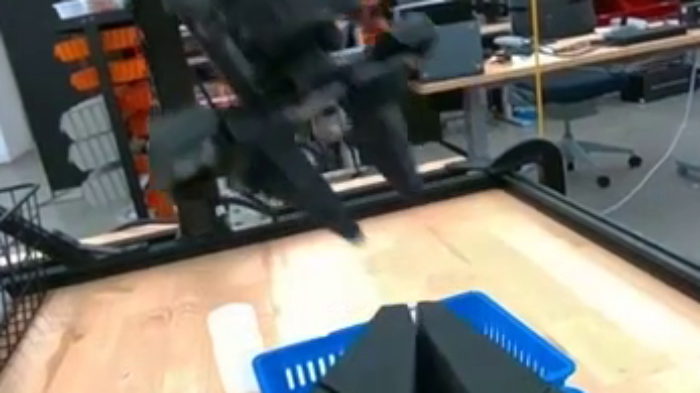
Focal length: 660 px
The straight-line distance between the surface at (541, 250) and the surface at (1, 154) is one hundred ninety-eight inches.
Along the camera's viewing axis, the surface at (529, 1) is one hundred fourteen inches out.
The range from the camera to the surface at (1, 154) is one hundred eighty-nine inches.
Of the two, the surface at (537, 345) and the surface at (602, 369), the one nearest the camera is the surface at (537, 345).
